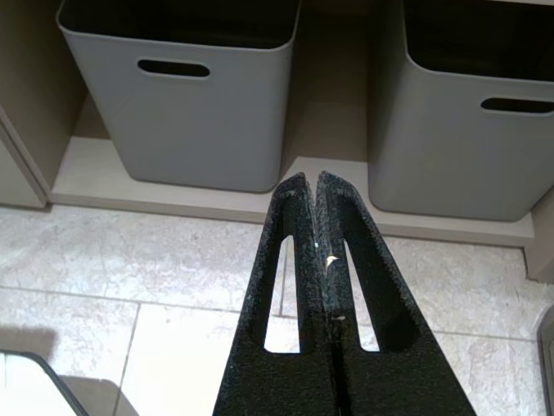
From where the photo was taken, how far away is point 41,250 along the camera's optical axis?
791mm

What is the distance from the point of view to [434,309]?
2.547ft

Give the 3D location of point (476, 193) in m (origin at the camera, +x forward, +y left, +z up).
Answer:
(0.730, -0.273, 0.021)

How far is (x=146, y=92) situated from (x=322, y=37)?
489mm

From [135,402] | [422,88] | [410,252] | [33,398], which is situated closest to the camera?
[33,398]

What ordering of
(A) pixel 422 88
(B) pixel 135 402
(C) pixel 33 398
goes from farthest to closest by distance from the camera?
(B) pixel 135 402
(A) pixel 422 88
(C) pixel 33 398

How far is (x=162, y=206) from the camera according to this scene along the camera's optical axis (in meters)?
0.814

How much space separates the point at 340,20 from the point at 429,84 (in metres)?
0.537

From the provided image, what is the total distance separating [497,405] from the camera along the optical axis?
707 millimetres

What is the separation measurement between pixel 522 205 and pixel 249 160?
390mm

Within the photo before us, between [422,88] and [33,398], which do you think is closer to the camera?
[33,398]

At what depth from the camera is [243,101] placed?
61.6 cm

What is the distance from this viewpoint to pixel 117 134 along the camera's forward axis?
70.8cm

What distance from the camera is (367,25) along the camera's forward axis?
101.6 centimetres

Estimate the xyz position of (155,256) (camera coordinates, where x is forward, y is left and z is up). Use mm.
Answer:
(795, 183, -72)

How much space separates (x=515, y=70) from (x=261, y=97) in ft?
1.431

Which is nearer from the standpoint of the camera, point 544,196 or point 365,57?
point 544,196

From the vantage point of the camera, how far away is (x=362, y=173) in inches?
33.09

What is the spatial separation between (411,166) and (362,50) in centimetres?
38.6

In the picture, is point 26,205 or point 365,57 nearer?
point 26,205

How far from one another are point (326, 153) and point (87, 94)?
0.419 m

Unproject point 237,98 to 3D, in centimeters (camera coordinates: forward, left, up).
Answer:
(61.1, 4.6, 12.7)

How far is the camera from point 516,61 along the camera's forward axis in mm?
803
